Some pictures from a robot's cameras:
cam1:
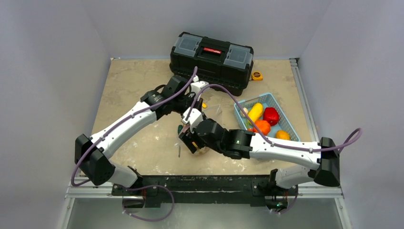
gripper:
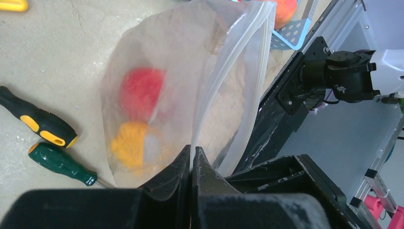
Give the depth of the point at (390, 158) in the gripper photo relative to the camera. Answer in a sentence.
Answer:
The camera is 782 millimeters from the point at (390, 158) in the gripper photo.
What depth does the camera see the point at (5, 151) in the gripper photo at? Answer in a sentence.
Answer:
I'd say 251 millimeters.
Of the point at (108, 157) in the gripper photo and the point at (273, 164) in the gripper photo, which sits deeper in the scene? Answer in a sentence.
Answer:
The point at (108, 157) in the gripper photo lies farther out.
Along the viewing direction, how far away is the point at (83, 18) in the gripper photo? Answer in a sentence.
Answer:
The point at (83, 18) in the gripper photo sits about 271 millimeters away.
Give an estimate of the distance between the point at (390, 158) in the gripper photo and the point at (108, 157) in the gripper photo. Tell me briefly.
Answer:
approx 986 millimeters
